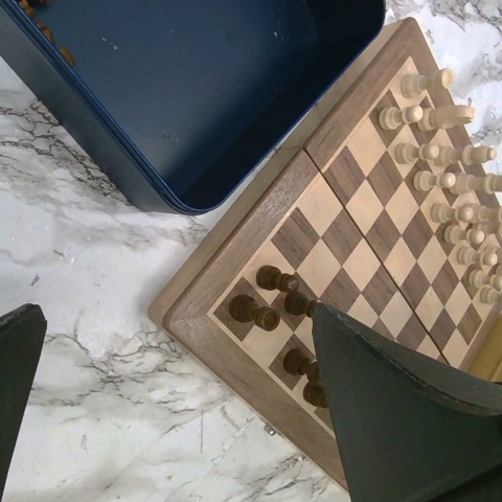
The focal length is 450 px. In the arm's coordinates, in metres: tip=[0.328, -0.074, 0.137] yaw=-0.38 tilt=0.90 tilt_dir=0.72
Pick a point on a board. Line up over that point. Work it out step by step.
Board: at (328, 220)
Where the gripper would land: (76, 271)
Error right in the image ≈ 0.166 m
Error up in the image ≈ 0.027 m
Image right, in the arm's axes = (cos(yaw), sin(yaw)) = (cos(-0.38), sin(-0.38)) = (0.929, -0.371)
Image up, in the arm's axes = (-sin(yaw), cos(yaw)) = (0.371, 0.929)
Move = error right × image right + error up × image up = 0.166 × (0.929, -0.371) + 0.027 × (0.371, 0.929) = (0.164, -0.037) m
New position = tip + move = (0.328, -0.074) + (0.164, -0.037) = (0.492, -0.111) m
Length of the move = √(0.164² + (-0.037)²) = 0.168 m
Lined up before the move (within 0.02 m)? 0.168 ≥ 0.02, so no
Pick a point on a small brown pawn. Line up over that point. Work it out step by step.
Small brown pawn: at (245, 311)
Where the gripper would land: (76, 271)
Error right in the image ≈ 0.091 m
Error up in the image ≈ -0.026 m
Image right, in the arm's axes = (cos(yaw), sin(yaw)) = (cos(-0.38), sin(-0.38)) = (0.929, -0.371)
Image up, in the arm's axes = (-sin(yaw), cos(yaw)) = (0.371, 0.929)
Move = error right × image right + error up × image up = 0.091 × (0.929, -0.371) + (-0.026) × (0.371, 0.929) = (0.075, -0.058) m
New position = tip + move = (0.328, -0.074) + (0.075, -0.058) = (0.403, -0.132) m
Length of the move = √(0.075² + (-0.058)²) = 0.095 m
Lined up before the move (within 0.02 m)? 0.095 ≥ 0.02, so no
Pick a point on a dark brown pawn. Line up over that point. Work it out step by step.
Dark brown pawn: at (273, 279)
Where the gripper would land: (76, 271)
Error right in the image ≈ 0.111 m
Error up in the image ≈ -0.008 m
Image right, in the arm's axes = (cos(yaw), sin(yaw)) = (cos(-0.38), sin(-0.38)) = (0.929, -0.371)
Image up, in the arm's axes = (-sin(yaw), cos(yaw)) = (0.371, 0.929)
Move = error right × image right + error up × image up = 0.111 × (0.929, -0.371) + (-0.008) × (0.371, 0.929) = (0.100, -0.049) m
New position = tip + move = (0.328, -0.074) + (0.100, -0.049) = (0.428, -0.123) m
Length of the move = √(0.100² + (-0.049)²) = 0.111 m
Lined up before the move (within 0.02 m)? 0.111 ≥ 0.02, so no
